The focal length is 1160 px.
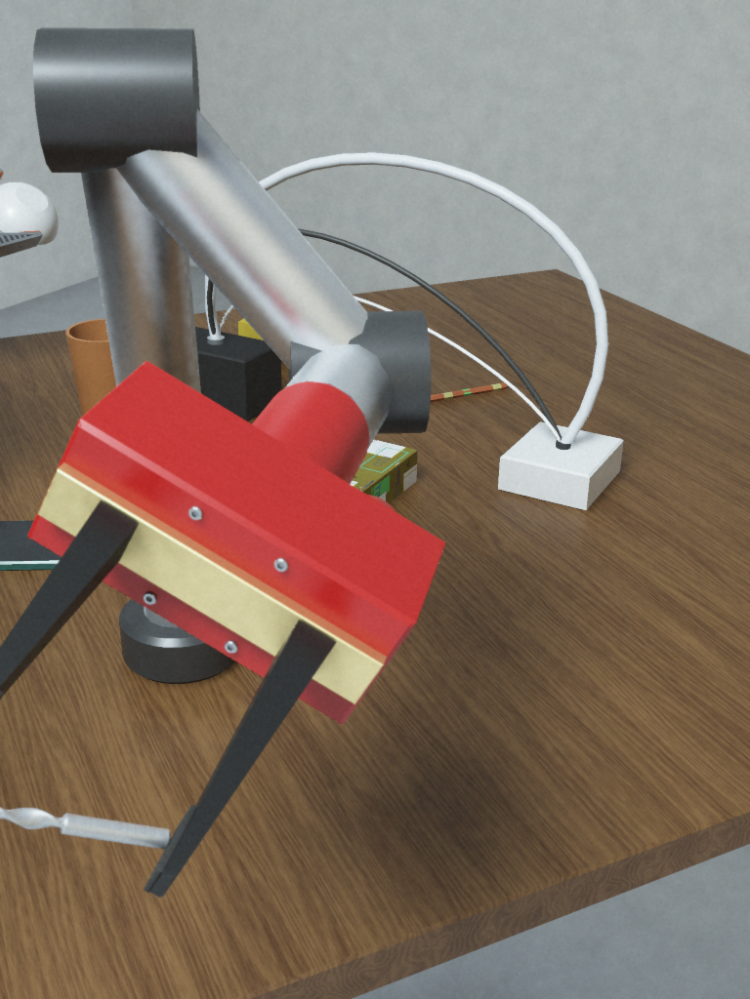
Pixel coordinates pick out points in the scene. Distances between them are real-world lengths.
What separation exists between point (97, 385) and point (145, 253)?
0.49 metres

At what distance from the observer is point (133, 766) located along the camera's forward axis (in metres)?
0.68

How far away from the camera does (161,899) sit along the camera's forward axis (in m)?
0.59

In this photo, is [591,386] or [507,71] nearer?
[591,386]

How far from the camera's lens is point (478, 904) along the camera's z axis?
58.7 centimetres

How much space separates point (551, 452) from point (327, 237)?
0.28 m

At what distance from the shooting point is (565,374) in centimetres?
128.0

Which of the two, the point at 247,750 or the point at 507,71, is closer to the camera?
the point at 247,750

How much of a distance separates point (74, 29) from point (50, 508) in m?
0.23

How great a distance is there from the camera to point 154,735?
70.5 centimetres

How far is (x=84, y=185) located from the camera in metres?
0.54

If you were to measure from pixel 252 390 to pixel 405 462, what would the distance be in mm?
215

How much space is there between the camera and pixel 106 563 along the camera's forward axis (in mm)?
378

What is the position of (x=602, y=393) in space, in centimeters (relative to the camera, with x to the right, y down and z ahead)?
(24.1, -11.2, 122.8)

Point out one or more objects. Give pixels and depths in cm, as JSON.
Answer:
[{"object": "pencil", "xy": [469, 392], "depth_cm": 121.3}]

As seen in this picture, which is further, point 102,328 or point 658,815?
point 102,328

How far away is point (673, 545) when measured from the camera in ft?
3.05

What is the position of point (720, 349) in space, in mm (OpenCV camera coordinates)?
(406, -176, 1361)
